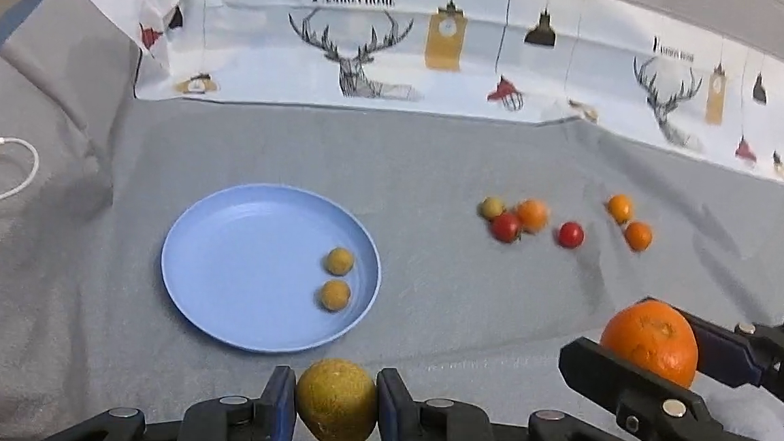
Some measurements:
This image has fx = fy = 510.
Question: Please say which way the blue plate seen at 245,272 must be moved horizontally for it to be centred in this photo.
Answer: right

Question: Which direction, right or left, would a robot push the blue plate seen at 245,272 to get it to the printed white cloth seen at 422,41?
Answer: right

Question: Judging by the image, which way, down or up, should the printed white cloth seen at 422,41 go to reach the yellow-green round fruit seen at 337,412?
Answer: down

Question: Answer farther or closer: relative to the camera, which way must the printed white cloth seen at 422,41 move to reach the blue plate seen at 245,272?
Answer: closer

Question: Is the yellow-green round fruit seen at 337,412 supposed to come closer to the camera or go farther from the camera to get to the blue plate seen at 245,272?
Answer: farther

Question: Is the blue plate seen at 245,272 thinner than 29 cm in width? True or false?
Answer: true

